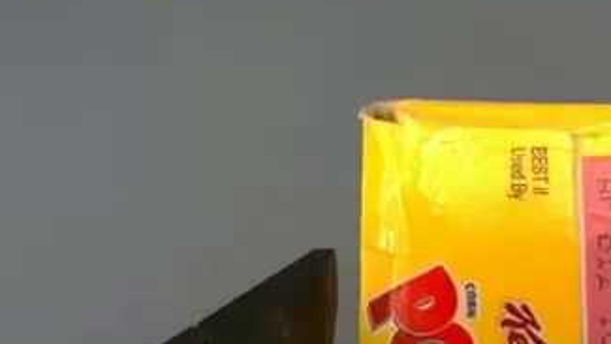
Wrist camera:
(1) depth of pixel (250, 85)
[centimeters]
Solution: 22 cm
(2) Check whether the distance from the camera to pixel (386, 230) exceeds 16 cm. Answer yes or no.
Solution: no
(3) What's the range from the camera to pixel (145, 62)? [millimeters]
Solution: 227 mm
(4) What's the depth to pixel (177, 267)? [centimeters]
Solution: 21 cm
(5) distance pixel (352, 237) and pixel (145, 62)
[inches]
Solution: 4 in
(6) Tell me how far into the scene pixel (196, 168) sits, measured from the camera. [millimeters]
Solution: 219 mm
